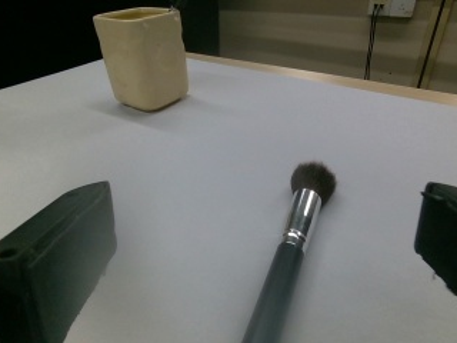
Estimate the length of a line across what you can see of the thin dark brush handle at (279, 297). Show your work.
True size ~ 1.5 cm
Edges: (262, 291), (289, 301)
Apparent size = sqrt((289 - 262)**2 + (301 - 291)**2) = 29 px
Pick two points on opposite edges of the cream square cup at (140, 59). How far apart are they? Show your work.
True size ~ 9.5 cm
Edges: (106, 65), (184, 52)
Apparent size = sqrt((184 - 106)**2 + (65 - 52)**2) = 79 px
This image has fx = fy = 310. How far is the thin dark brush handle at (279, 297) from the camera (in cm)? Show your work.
Distance from the camera = focal length * true size / apparent size = 310 * 1.5 / 29 = 16.0 cm
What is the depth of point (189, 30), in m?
1.198
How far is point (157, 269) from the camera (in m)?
0.196
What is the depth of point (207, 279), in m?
0.188
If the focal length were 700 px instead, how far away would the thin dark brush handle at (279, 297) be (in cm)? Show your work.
Distance from the camera = focal length * true size / apparent size = 700 * 1.5 / 29 = 36.2 cm
